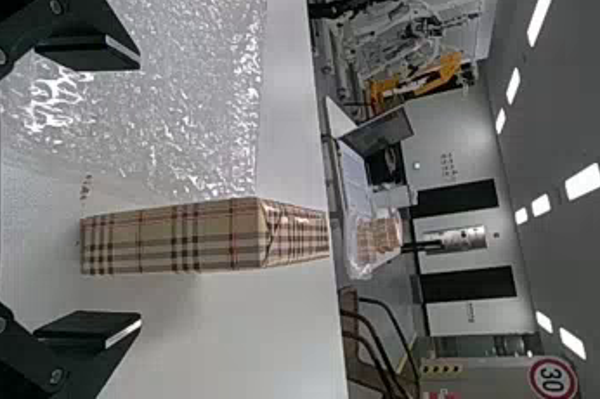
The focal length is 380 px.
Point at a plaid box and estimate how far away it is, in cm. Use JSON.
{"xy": [238, 233], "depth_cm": 16.5}
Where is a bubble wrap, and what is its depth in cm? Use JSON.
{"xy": [153, 125], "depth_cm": 25.6}
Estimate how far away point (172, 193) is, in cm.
26.1
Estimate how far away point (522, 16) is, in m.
4.852
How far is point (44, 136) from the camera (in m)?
0.181
